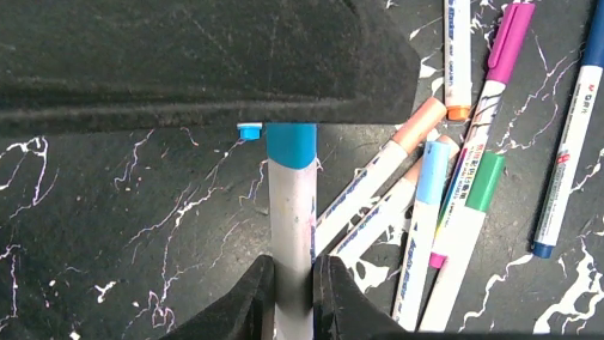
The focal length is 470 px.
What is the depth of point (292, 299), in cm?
13.7
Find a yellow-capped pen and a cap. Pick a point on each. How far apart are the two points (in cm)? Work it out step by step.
Yellow-capped pen: at (458, 85), depth ≈ 23.5 cm
Cap: at (511, 32), depth ≈ 23.0 cm
Difference across the image ≈ 3.5 cm
Depth difference = 23.5 - 23.0 = 0.5 cm
Distance = √(difference across the image² + depth difference²) = √(3.5² + 0.5²) = 3.5 cm
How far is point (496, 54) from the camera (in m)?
0.23
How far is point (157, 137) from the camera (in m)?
0.26
